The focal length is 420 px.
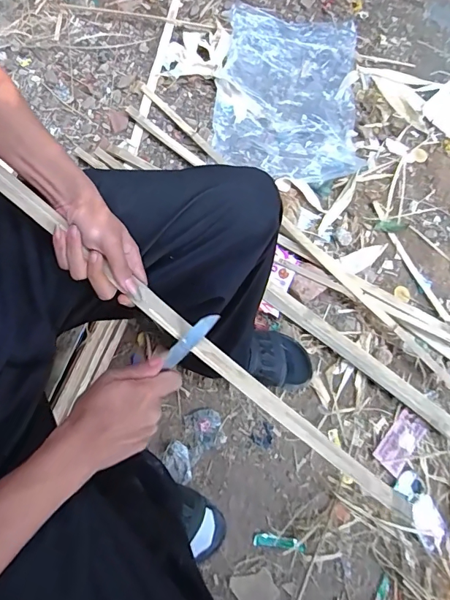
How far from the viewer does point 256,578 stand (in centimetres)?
84.6

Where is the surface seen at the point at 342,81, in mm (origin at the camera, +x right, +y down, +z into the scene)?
(311, -587, 1082)

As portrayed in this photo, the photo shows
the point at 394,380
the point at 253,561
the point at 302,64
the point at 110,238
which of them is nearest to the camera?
the point at 110,238

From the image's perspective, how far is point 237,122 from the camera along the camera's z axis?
1020mm

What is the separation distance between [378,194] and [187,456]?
0.729 meters

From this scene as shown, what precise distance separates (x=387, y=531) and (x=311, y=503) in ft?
0.451

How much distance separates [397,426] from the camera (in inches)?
36.97

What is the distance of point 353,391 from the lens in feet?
3.096

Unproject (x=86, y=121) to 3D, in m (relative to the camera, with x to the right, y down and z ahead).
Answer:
(-0.346, -0.445, 0.953)

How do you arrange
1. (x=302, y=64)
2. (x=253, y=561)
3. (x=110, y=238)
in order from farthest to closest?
(x=302, y=64), (x=253, y=561), (x=110, y=238)

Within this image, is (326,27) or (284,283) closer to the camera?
(284,283)

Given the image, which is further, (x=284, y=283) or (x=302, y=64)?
(x=302, y=64)

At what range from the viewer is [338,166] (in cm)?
99.7

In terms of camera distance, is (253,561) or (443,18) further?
(443,18)

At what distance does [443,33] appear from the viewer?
117.3 cm

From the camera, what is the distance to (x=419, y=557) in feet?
2.946

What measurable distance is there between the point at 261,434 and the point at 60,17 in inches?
45.83

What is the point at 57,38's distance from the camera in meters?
0.992

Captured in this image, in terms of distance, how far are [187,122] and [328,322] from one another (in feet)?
1.923

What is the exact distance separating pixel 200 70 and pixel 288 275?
57.5 cm

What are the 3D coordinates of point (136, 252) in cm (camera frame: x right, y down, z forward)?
(-9.7, -5.4, 44.7)

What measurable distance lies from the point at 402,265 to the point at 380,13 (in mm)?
768

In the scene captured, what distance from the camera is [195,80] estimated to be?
1011 mm
